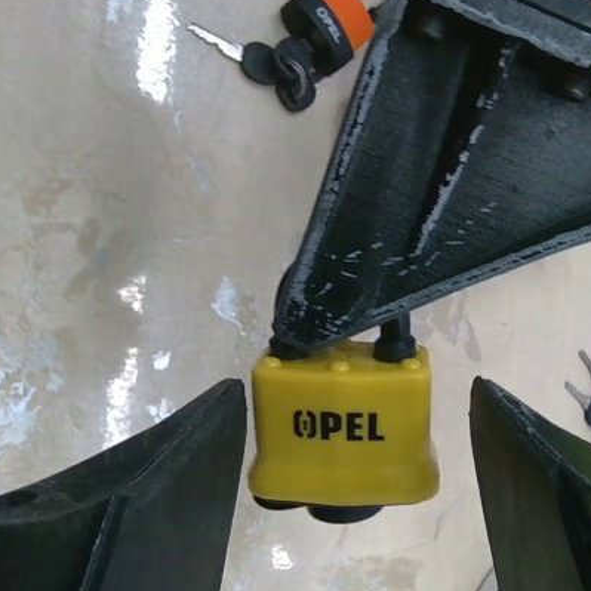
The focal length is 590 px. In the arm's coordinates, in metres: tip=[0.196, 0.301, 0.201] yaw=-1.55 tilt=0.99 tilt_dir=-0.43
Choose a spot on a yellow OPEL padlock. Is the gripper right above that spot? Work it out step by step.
Yellow OPEL padlock: at (344, 430)
Spot straight below the gripper: (357, 389)
Error right in the picture ≈ -0.007 m
Error up in the picture ≈ -0.009 m
Picture right, in the arm's axes = (cos(yaw), sin(yaw)) = (cos(-1.55), sin(-1.55)) = (0.021, -1.000)
Picture up, in the arm's axes = (-sin(yaw), cos(yaw)) = (1.000, 0.021)
Move = error right * picture right + error up * picture up = -0.007 * (0.021, -1.000) + (-0.009) * (1.000, 0.021) = (-0.009, 0.007) m
New position = tip + move = (0.196, 0.301) + (-0.009, 0.007) = (0.187, 0.308) m
Distance to move = sqrt((-0.009)^2 + 0.007^2) = 0.011 m
Lined up (within 0.02 m)? 0.011 < 0.02, so yes
